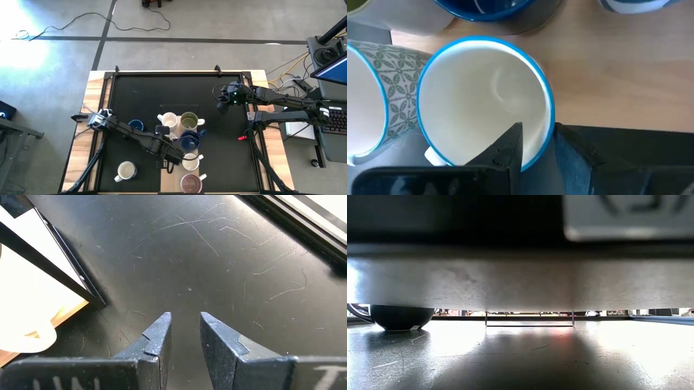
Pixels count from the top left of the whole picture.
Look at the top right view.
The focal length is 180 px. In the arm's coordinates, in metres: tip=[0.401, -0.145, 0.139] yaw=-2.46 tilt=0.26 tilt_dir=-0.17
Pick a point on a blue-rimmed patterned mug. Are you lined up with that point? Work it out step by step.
Blue-rimmed patterned mug: at (374, 108)
Spot straight below the gripper: (537, 129)
Error right in the picture ≈ -0.139 m
Error up in the picture ≈ 0.006 m
Picture right, in the arm's axes = (cos(yaw), sin(yaw)) = (cos(-2.46), sin(-2.46)) = (-0.777, -0.630)
Picture up, in the arm's axes = (-sin(yaw), cos(yaw)) = (0.630, -0.777)
Move = error right × picture right + error up × picture up = -0.139 × (-0.777, -0.630) + 0.006 × (0.630, -0.777) = (0.112, 0.083) m
New position = tip + move = (0.401, -0.145) + (0.112, 0.083) = (0.513, -0.062) m
Length of the move = √(0.112² + 0.083²) = 0.139 m
Lined up (within 0.02 m)? 0.139 ≥ 0.02, so no
